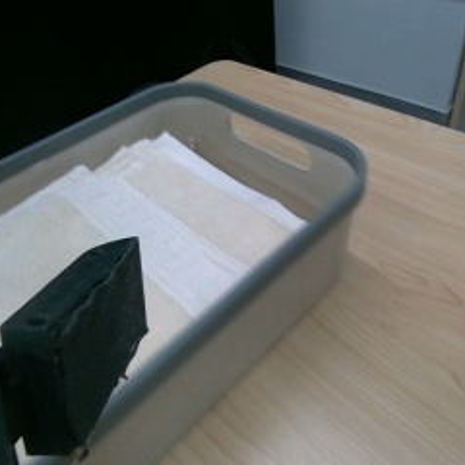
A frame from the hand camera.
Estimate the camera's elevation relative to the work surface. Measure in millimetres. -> 230
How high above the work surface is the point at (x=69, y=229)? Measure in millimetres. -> 57
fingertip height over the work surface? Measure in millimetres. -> 144
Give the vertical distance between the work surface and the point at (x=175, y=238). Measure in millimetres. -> 49
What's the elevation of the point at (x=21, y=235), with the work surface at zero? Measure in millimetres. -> 60
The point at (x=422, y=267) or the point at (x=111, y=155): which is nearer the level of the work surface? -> point at (x=422, y=267)
